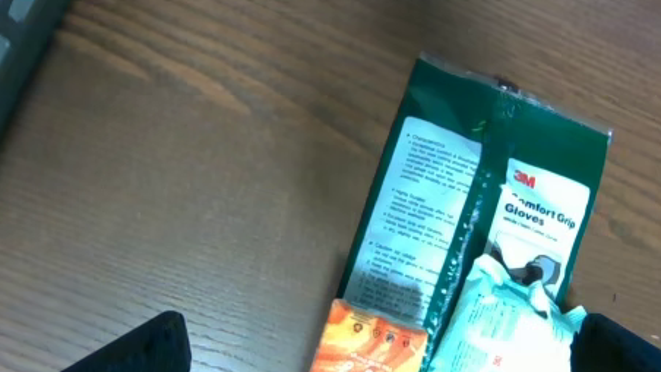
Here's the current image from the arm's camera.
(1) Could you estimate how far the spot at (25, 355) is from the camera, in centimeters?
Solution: Maybe 26.3 cm.
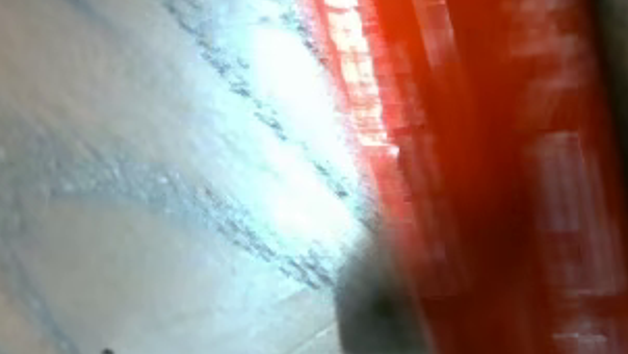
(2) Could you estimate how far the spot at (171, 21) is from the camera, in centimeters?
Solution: Maybe 9.5 cm.
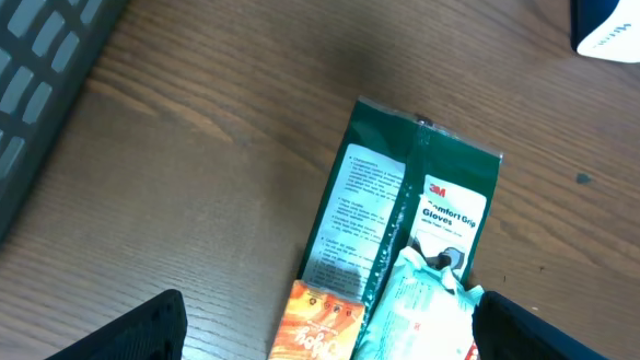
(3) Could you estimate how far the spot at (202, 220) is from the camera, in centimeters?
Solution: Maybe 26.8 cm.
